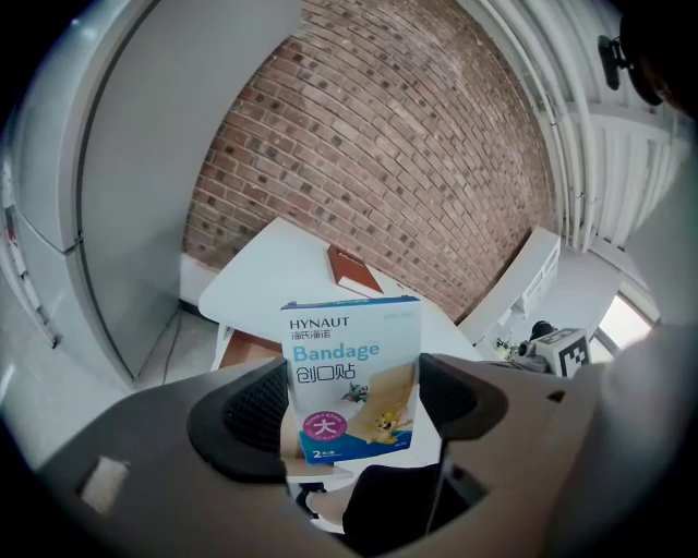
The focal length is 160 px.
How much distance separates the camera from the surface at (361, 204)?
about 740 mm
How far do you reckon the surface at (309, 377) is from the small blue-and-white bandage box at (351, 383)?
about 27 mm
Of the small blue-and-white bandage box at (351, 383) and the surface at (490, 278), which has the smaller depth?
the small blue-and-white bandage box at (351, 383)
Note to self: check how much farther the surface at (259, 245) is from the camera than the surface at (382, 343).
about 302 mm
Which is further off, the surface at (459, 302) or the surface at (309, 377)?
the surface at (459, 302)
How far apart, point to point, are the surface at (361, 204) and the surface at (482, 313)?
about 1452 mm
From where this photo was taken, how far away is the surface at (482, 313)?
about 1282 mm
